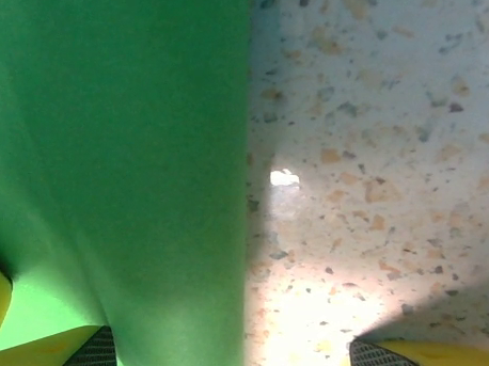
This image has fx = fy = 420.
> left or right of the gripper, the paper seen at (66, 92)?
left
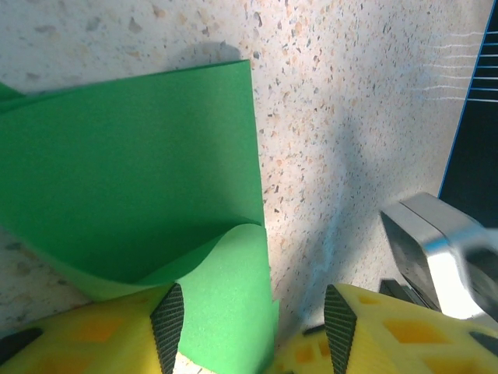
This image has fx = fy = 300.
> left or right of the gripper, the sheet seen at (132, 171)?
left
